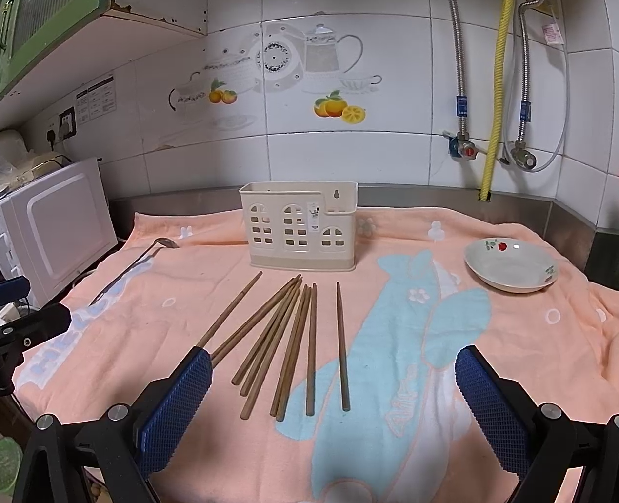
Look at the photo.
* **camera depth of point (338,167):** 60 centimeters
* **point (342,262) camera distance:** 52 centimeters
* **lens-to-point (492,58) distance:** 42 centimeters
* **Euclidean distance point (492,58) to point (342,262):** 51 centimeters
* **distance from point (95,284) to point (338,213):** 51 centimeters
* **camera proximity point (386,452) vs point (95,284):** Point (386,452)
